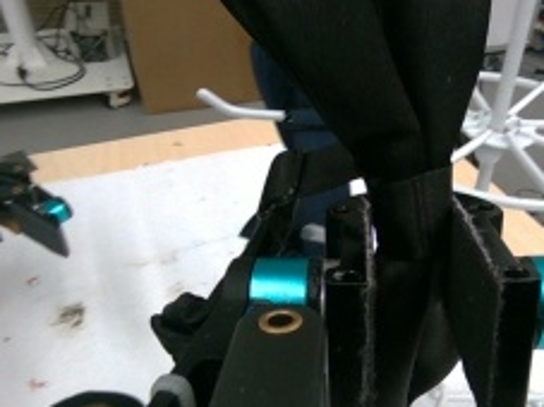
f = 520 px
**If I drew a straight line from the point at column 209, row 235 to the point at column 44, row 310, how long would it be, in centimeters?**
approx 13cm

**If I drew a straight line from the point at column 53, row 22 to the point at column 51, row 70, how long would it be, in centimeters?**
approx 29cm

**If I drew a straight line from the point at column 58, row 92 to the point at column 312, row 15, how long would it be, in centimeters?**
approx 207cm

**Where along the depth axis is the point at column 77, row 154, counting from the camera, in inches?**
The depth is 23in.

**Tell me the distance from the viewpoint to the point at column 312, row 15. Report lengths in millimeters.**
Looks like 79mm.

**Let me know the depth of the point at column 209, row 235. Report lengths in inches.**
Somewhere near 18in.

